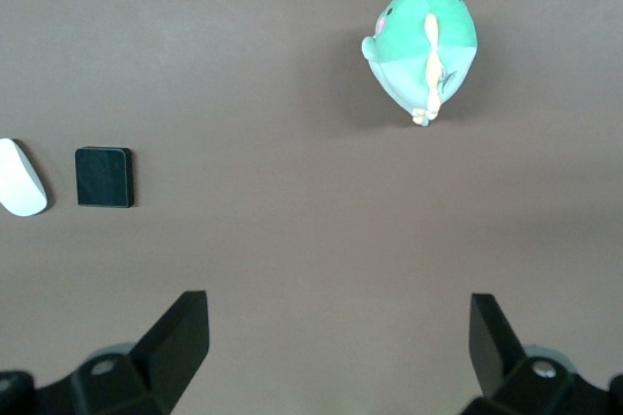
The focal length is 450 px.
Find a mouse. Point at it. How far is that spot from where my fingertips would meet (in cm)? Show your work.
Where the fingertips would meet: at (343, 304), depth ≈ 16.4 cm
Mouse: at (21, 178), depth ≈ 62.8 cm
Forward = object depth - fingertip depth = 62.8 - 16.4 = 46.4 cm
Right of the fingertips ≈ -48.7 cm
Down from the fingertips ≈ -0.7 cm
Total distance = sqrt(forward^2 + right^2 + down^2) = sqrt(46.4^2 + (-48.7)^2 + (-0.7)^2) = 67.3 cm
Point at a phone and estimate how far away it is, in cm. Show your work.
Pixel: (104, 177)
Edges: (104, 147), (104, 206)
Size in pixels = 206 - 147 = 59 px
Real size ≈ 8.4 cm
Depth = focal length * real size / size in pixels = 450 * 8.4 / 59 = 64.1 cm
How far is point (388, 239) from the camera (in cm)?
63.7
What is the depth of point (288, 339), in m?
0.661
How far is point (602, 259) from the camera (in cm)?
63.3
